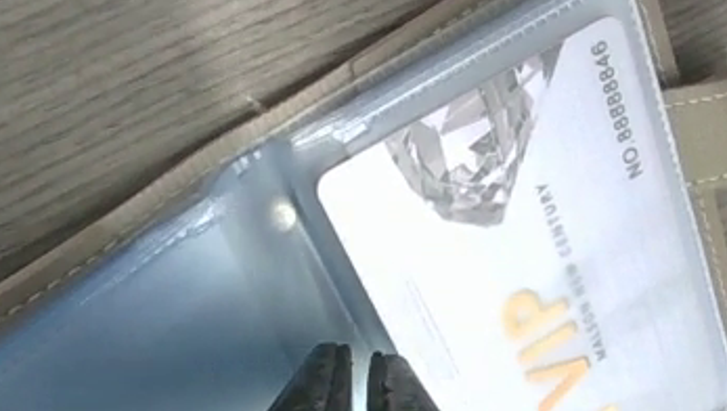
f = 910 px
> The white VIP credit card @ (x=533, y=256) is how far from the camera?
Approximately 0.147 m.
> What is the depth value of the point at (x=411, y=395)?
Approximately 0.119 m.
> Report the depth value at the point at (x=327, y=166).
Approximately 0.133 m.
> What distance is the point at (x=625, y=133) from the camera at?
Approximately 0.147 m.
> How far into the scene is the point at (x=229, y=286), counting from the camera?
Approximately 0.135 m.
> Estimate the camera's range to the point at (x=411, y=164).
Approximately 0.134 m.
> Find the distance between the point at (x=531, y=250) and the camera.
Approximately 0.147 m.
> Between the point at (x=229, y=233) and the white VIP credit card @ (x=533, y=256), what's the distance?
Approximately 0.050 m.
